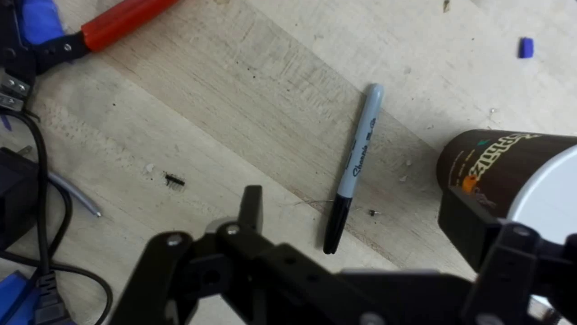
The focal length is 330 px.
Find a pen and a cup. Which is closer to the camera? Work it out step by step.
Pen: at (360, 148), depth ~ 24.2 cm
Cup: at (486, 165), depth ~ 19.1 cm
Comparison: 19.1 < 24.2
Answer: cup
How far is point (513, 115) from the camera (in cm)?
24.9
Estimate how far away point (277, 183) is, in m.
0.26
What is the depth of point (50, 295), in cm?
26.1
